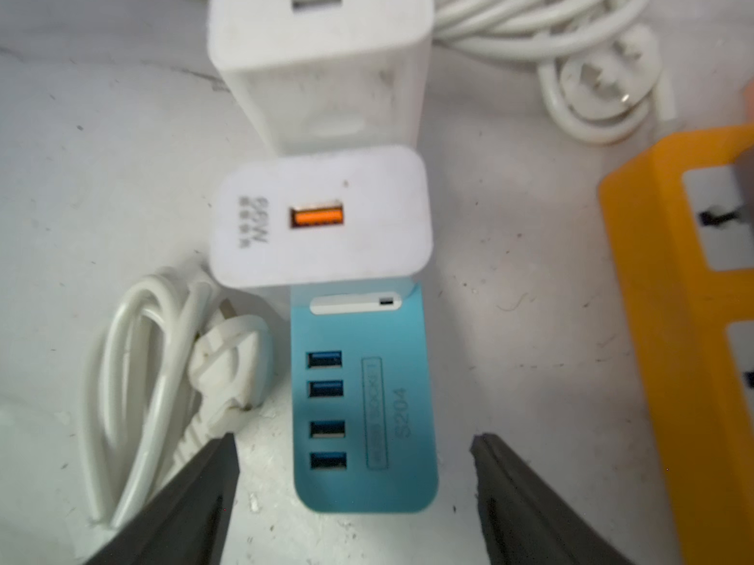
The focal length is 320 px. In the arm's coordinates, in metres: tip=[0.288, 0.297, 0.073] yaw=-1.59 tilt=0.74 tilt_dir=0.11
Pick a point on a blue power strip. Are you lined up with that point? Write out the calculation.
Blue power strip: at (363, 411)
Going straight down, the gripper lands at: (357, 442)
Gap right in the image: about 0.002 m
Gap up in the image: about 0.009 m
Image right, in the arm's axes = (cos(yaw), sin(yaw)) = (cos(-1.59), sin(-1.59)) = (-0.019, -1.000)
Image up, in the arm's axes = (-sin(yaw), cos(yaw)) = (1.000, -0.019)
Move = gap right * image right + gap up * image up = 0.002 * (-0.019, -1.000) + 0.009 * (1.000, -0.019) = (0.009, -0.002) m
New position = tip + move = (0.288, 0.297) + (0.009, -0.002) = (0.297, 0.295) m
Length of the move = sqrt(0.009^2 + (-0.002)^2) = 0.009 m
Lined up (within 0.02 m)? 0.009 < 0.02, so yes
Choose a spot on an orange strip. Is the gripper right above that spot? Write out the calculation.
Orange strip: at (694, 337)
Going straight down, the gripper lands at: (357, 442)
Gap right in the image: about 0.111 m
Gap up in the image: about 0.033 m
Image right, in the arm's axes = (cos(yaw), sin(yaw)) = (cos(-1.59), sin(-1.59)) = (-0.019, -1.000)
Image up, in the arm's axes = (-sin(yaw), cos(yaw)) = (1.000, -0.019)
Move = gap right * image right + gap up * image up = 0.111 * (-0.019, -1.000) + 0.033 * (1.000, -0.019) = (0.031, -0.112) m
New position = tip + move = (0.288, 0.297) + (0.031, -0.112) = (0.319, 0.185) m
Length of the move = sqrt(0.031^2 + (-0.112)^2) = 0.116 m
Lined up (within 0.02 m)? 0.116 >= 0.02, so no
